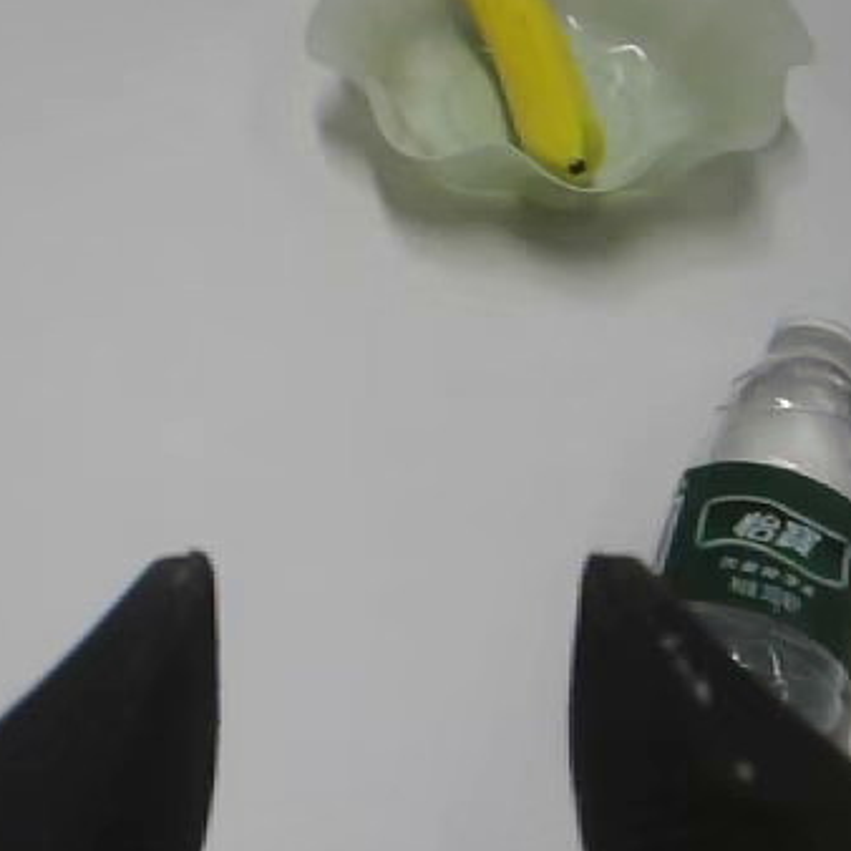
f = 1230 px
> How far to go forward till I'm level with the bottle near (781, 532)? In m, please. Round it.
0.21 m.
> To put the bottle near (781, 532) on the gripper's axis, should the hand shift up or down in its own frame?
Down.
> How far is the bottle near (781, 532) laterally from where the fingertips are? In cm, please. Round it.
Right by 11 cm.
